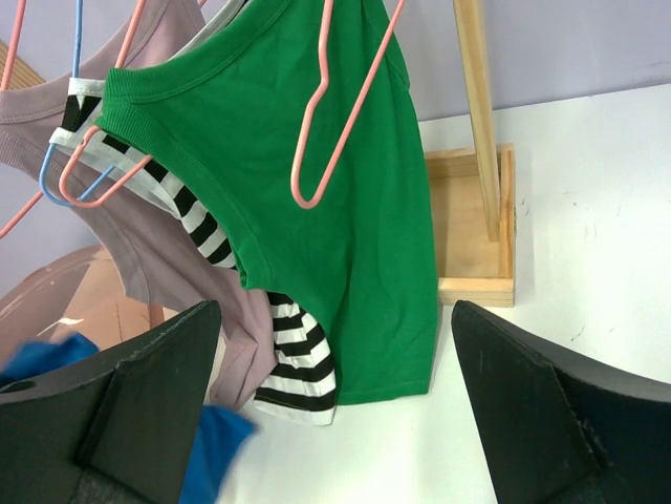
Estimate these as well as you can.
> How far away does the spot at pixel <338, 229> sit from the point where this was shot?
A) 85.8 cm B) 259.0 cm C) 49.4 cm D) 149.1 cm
C
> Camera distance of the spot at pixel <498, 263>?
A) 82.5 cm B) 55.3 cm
B
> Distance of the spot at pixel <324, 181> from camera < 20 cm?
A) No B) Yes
A
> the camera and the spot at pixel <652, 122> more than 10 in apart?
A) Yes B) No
A
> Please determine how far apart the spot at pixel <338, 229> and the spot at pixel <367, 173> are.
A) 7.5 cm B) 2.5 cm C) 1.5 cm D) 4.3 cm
A
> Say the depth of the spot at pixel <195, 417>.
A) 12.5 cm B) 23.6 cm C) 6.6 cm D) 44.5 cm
A
